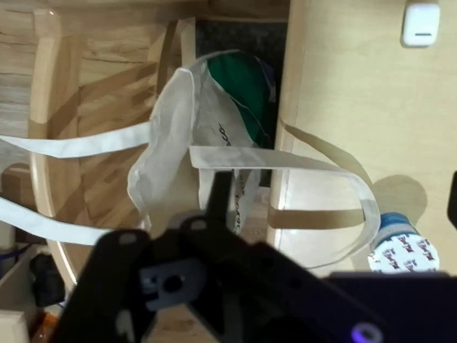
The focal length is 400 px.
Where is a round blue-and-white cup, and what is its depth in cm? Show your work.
Location: (403, 255)
Edge pixels: (372, 242), (431, 242)
Apparent size = 431 − 372 = 59 px
True size ≈ 8.3 cm
Distance from the camera = focal length × true size / apparent size = 400 × 8.3 / 59 = 56.3 cm
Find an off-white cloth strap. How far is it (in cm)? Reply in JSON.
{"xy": [294, 159], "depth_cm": 59.4}
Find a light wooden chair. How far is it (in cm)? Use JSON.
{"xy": [43, 114], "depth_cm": 51.2}
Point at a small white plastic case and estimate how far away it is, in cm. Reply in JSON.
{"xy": [421, 23], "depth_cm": 51.4}
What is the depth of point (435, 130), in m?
0.59
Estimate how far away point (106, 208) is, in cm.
68.1
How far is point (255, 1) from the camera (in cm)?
132.9
